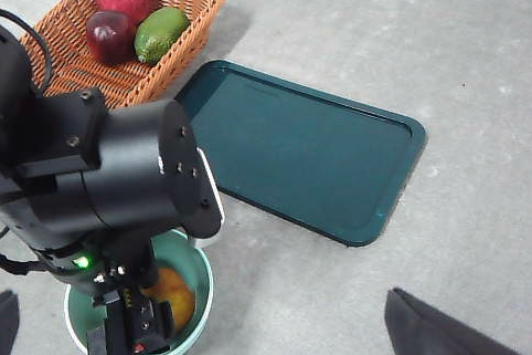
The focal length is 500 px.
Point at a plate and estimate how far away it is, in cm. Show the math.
Position in the image: (304, 147)
Endpoints: (176, 95), (401, 191)
Apparent size = √((401 − 176)² + (191 − 95)²) = 245 px
Actual size ≈ 27.0 cm
Distance from the camera = focal length × actual size ÷ apparent size = 500 × 27.0 ÷ 245 = 55.1 cm
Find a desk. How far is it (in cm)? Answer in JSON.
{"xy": [502, 89], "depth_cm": 53.2}
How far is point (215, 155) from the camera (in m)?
0.529
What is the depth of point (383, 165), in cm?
49.3
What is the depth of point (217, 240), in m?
0.474
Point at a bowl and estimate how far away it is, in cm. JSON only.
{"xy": [195, 288], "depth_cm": 41.3}
